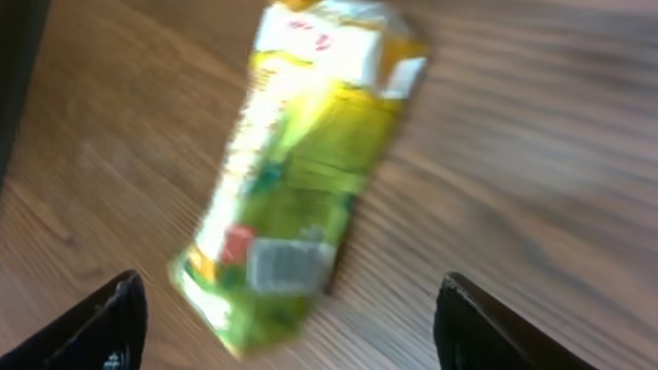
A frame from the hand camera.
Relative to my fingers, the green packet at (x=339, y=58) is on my right.
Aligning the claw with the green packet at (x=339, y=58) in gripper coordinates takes 16mm to the right and 28mm up.
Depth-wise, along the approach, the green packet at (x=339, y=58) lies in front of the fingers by 76mm.
